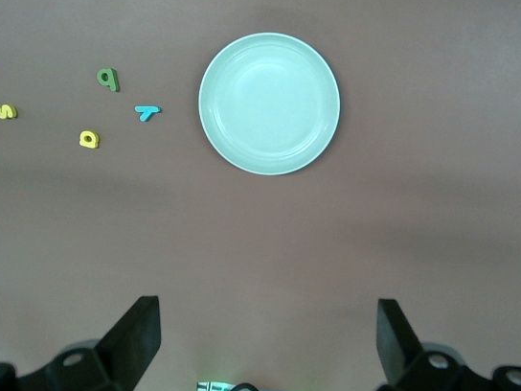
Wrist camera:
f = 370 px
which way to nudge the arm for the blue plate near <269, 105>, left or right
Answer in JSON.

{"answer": "left"}

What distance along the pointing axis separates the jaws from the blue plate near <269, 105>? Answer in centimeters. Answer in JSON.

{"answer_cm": 39.4}

